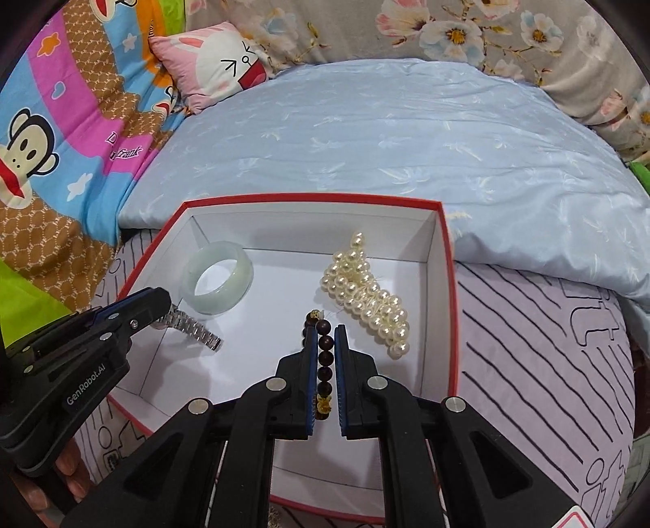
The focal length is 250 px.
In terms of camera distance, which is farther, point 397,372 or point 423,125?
point 423,125

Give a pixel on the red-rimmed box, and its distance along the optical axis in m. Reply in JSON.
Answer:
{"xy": [445, 293], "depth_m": 0.126}

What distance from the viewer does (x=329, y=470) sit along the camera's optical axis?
12.0cm

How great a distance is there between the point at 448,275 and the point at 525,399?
11.5 cm

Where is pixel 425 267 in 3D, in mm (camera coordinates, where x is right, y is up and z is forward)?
(82, 5, 199)

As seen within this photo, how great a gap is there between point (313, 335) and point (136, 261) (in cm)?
29.7

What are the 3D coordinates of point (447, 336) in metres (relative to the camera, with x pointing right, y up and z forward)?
(0.059, -0.031, 0.109)

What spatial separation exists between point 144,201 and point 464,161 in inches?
16.84

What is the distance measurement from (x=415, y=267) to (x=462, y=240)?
4.6cm

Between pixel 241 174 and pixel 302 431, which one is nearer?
pixel 302 431

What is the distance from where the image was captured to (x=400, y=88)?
1.461 feet

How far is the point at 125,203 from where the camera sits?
0.303 meters

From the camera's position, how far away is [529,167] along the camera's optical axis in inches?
8.70

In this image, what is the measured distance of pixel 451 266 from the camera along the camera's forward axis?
0.409 ft

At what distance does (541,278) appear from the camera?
170 millimetres

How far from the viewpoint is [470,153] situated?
245mm

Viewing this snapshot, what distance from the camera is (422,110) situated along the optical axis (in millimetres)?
341

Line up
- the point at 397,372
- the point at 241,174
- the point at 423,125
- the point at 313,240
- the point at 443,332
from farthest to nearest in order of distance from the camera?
the point at 423,125, the point at 241,174, the point at 313,240, the point at 397,372, the point at 443,332
